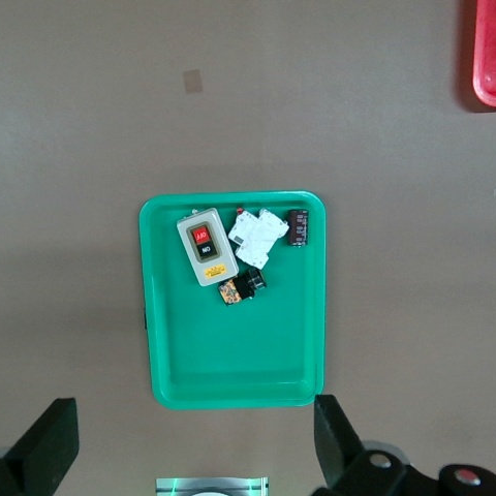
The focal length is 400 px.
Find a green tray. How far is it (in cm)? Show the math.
Position in the image: (248, 353)
Edge pixels: (231, 192), (238, 407)
Size in pixels = √((238 - 231)² + (407 - 192)²) = 215 px
Actual size ≈ 33.0 cm
Distance from the camera = focal length · actual size / size in pixels = 400 · 33.0 / 215 = 61.4 cm
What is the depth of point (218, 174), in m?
0.571
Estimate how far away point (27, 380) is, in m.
0.643
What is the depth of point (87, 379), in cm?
64.2
